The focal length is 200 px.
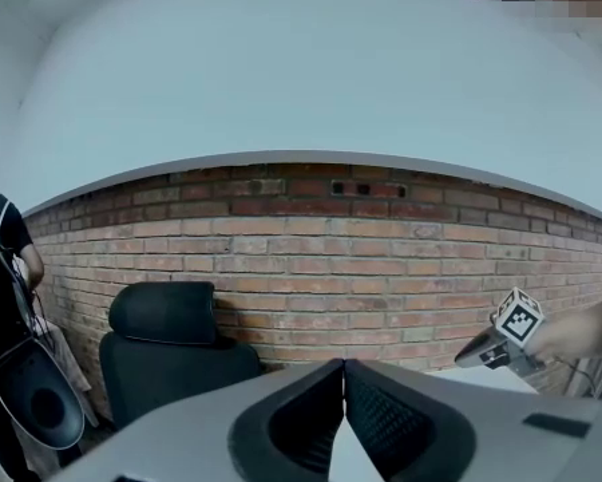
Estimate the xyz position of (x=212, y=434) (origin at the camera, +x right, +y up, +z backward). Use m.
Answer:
(-0.029, -0.055, -0.043)

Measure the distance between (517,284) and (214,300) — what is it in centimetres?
112.1

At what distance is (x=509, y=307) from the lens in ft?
0.746

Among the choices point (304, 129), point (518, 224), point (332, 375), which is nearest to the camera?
point (332, 375)

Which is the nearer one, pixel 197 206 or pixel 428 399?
pixel 428 399

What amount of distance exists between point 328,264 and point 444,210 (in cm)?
41.3

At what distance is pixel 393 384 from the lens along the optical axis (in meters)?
0.065

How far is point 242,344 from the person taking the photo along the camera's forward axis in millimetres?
485

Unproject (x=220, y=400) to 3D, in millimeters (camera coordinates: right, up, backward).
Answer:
(-33, -58, -61)

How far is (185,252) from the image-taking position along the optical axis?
25.73 inches

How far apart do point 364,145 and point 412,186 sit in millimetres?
236

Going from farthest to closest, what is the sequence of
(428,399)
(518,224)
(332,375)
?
(518,224) > (332,375) > (428,399)

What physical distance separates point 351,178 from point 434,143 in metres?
0.248

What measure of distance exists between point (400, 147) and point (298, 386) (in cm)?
50.9

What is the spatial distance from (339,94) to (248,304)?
0.645m

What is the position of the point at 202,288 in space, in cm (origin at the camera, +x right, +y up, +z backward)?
(-26.3, -12.0, -51.3)

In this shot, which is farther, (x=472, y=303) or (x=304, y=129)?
(x=472, y=303)

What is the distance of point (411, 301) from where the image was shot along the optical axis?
563 mm

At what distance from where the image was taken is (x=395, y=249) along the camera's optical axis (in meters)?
0.569

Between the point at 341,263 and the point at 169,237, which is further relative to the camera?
the point at 169,237

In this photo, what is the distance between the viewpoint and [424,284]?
0.556m

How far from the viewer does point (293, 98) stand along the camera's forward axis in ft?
1.490

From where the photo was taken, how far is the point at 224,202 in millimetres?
631
